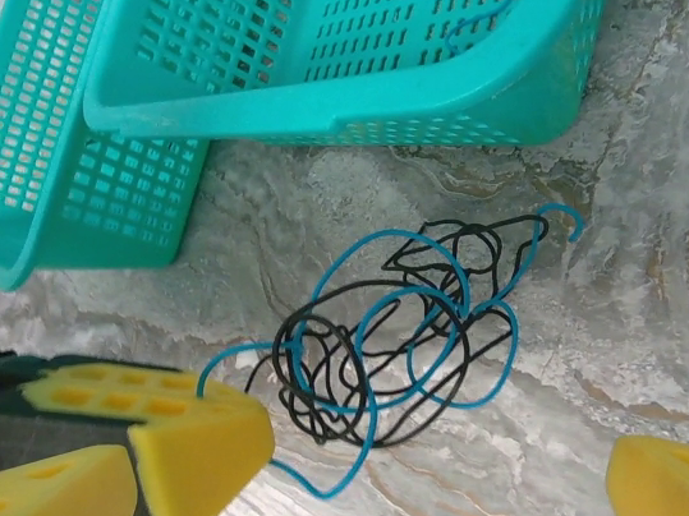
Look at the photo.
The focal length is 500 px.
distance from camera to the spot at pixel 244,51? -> 32.4cm.
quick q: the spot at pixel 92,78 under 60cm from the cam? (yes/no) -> Yes.
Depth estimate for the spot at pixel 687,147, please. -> 17.5cm.
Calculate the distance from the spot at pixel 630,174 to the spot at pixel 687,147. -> 2.0cm.
